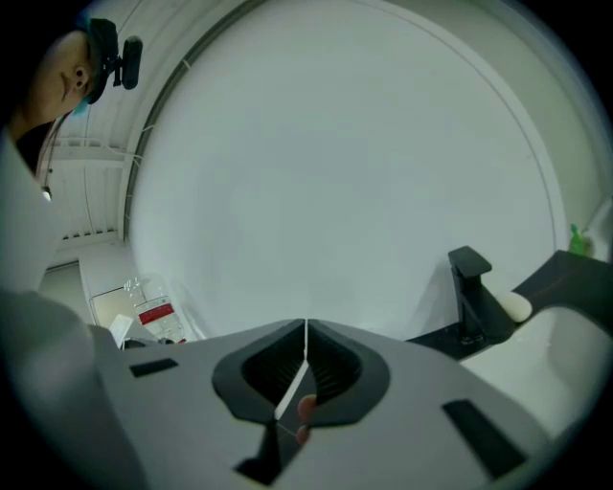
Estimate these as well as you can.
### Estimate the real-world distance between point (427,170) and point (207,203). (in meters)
about 0.608 m

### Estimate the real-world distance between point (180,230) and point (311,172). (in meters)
about 0.638 m

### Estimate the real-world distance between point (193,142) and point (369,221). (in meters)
about 0.722 m

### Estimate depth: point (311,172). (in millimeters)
about 286 mm

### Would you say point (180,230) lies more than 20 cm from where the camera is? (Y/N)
Y

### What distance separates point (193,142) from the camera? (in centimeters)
about 43.2 cm

